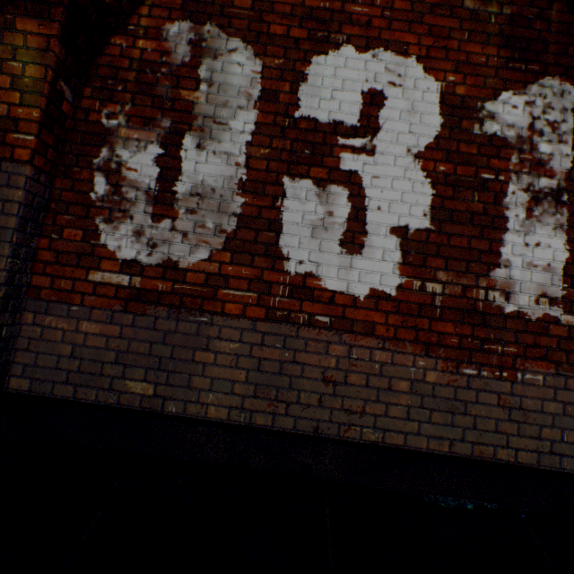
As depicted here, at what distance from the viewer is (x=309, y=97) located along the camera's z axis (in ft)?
7.27

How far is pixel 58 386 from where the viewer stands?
6.63 ft

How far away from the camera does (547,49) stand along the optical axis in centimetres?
227

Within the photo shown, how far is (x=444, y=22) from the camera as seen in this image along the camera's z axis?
7.47 ft

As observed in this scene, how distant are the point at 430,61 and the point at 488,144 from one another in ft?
2.61

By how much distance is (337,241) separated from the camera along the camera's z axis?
213 cm

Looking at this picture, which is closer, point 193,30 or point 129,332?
point 129,332

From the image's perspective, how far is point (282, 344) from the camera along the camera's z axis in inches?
81.3

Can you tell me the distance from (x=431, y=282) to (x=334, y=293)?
0.72 meters

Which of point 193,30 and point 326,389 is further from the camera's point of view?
point 193,30

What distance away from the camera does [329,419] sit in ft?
6.65

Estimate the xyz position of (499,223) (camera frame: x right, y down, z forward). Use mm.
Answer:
(1592, -475, 2154)

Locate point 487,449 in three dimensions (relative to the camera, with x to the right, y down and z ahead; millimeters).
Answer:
(1415, 1149, 2025)

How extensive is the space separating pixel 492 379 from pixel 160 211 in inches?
107

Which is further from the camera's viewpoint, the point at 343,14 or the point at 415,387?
the point at 343,14

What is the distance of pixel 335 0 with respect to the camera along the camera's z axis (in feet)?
7.48

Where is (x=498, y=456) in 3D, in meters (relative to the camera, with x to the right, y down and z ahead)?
(1.49, 1.19, 2.02)

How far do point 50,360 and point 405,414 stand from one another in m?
2.55

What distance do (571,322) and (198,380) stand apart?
9.01 ft

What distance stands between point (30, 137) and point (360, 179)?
230 cm

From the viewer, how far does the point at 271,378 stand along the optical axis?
204 centimetres
